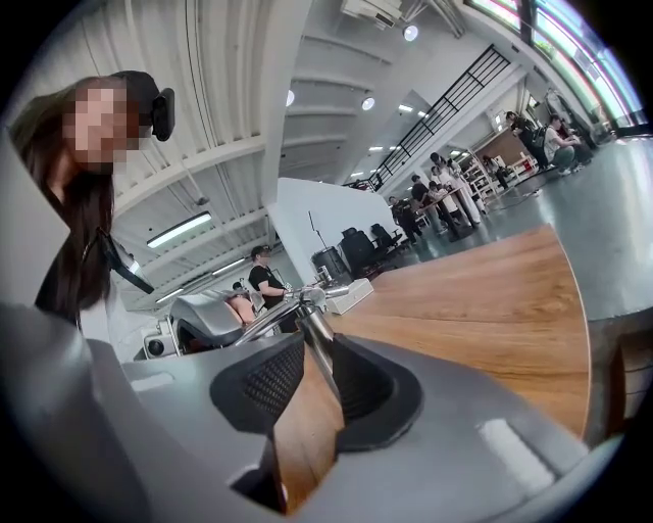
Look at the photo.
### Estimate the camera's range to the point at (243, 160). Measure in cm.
192 cm

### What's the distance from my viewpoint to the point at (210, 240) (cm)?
305 cm

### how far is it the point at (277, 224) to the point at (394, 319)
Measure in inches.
114 in

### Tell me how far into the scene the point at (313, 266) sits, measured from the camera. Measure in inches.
135 in

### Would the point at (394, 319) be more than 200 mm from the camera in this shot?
yes

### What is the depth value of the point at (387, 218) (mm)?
4893 mm

